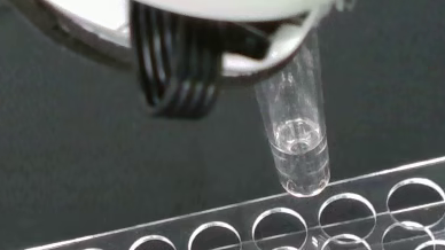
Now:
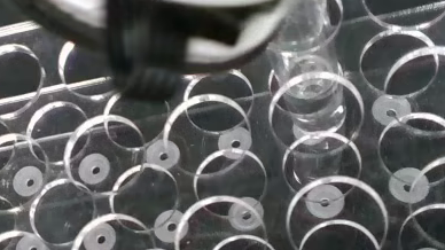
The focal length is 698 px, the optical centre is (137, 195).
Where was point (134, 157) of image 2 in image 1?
out of view
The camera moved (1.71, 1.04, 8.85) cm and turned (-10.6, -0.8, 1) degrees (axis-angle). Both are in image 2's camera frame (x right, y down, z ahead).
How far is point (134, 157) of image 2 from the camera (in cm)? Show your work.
In image 1: out of view, so can't triangulate
Depth: about 23.0 cm
